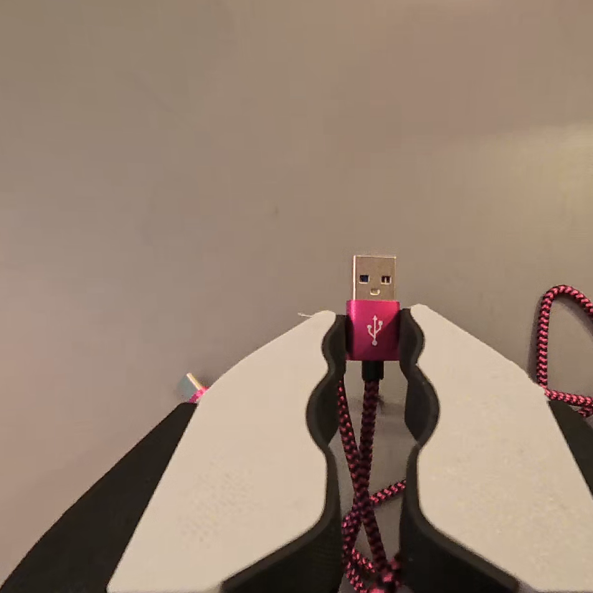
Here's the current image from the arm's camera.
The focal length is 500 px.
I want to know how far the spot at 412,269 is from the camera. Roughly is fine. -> About 18 centimeters.
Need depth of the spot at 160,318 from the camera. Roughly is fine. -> About 18 centimeters.
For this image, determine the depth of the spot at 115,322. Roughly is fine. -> About 18 centimeters.
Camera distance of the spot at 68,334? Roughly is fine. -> About 18 centimeters.
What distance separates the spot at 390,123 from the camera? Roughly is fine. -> About 19 centimeters.
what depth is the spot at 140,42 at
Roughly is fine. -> About 20 centimeters.
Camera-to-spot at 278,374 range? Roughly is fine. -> About 10 centimeters.
